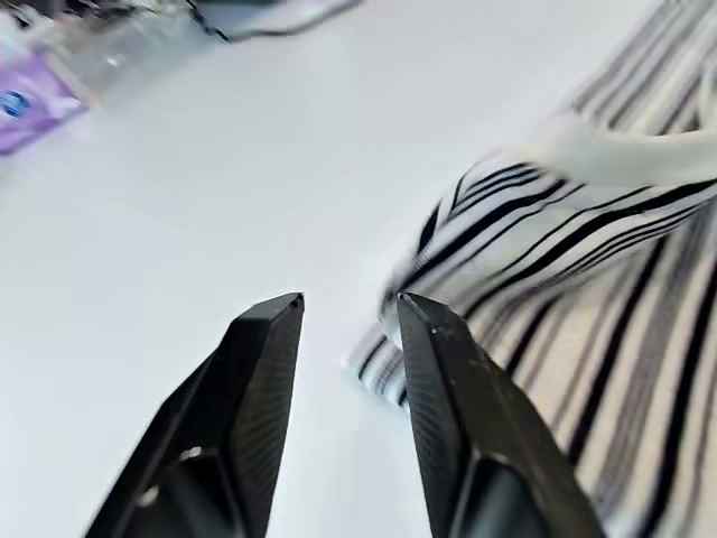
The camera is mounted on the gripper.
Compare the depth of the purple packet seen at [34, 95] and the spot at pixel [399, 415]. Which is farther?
The purple packet seen at [34, 95] is further away.
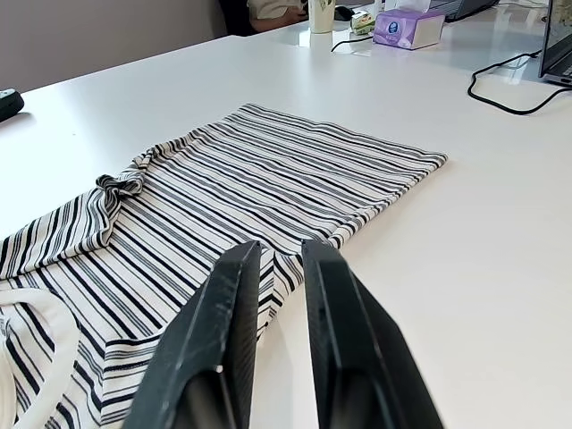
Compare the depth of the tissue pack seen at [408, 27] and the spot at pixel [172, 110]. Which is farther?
The tissue pack seen at [408, 27] is further away.
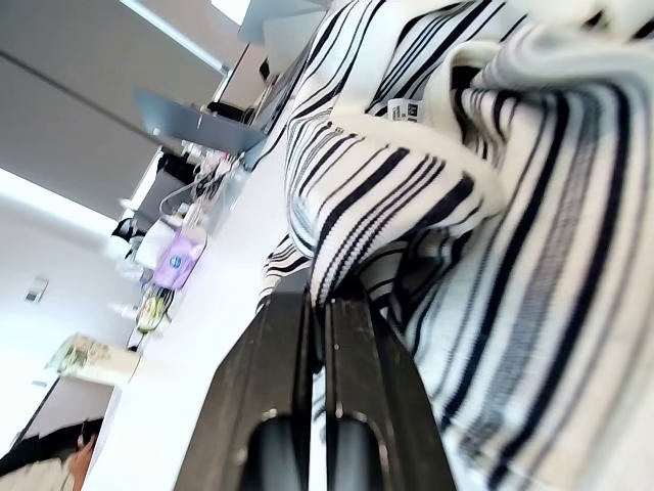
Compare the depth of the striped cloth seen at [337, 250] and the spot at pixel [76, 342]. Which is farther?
The spot at pixel [76, 342] is further away.
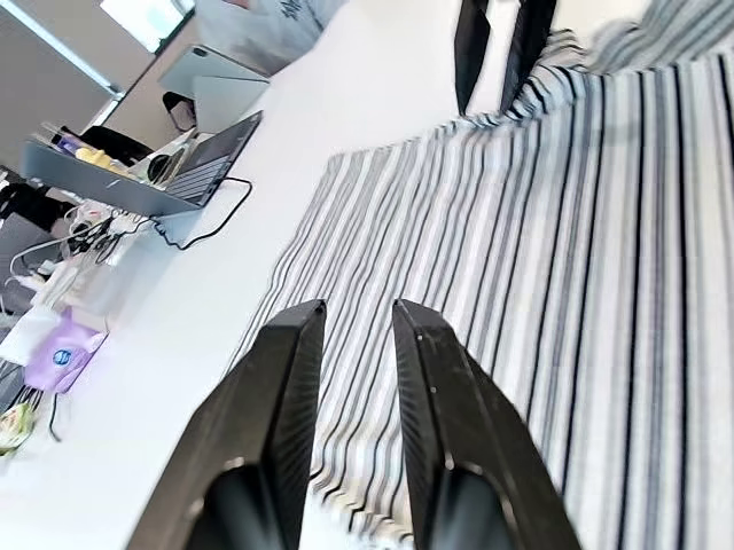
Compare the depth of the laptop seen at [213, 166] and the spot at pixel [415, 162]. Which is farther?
The laptop seen at [213, 166] is further away.
